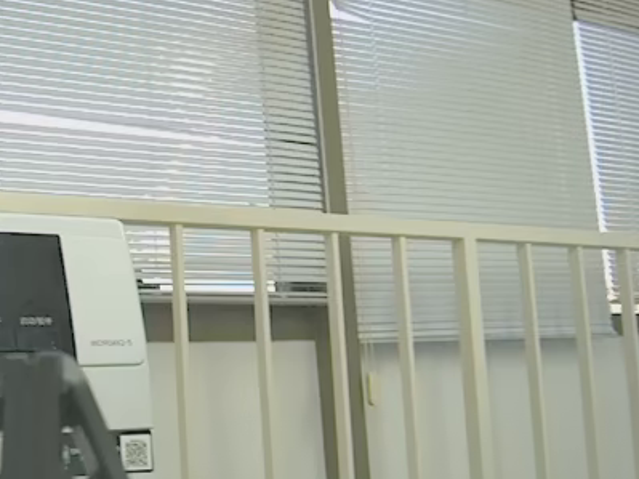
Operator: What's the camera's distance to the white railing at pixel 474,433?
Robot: 1.69 m
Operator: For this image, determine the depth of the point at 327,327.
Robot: 1.67 m
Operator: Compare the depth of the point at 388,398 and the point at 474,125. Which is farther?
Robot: the point at 474,125
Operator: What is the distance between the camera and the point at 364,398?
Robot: 1.65 m
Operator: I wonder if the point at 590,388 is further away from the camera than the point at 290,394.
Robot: yes
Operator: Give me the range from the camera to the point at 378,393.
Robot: 1.67 m
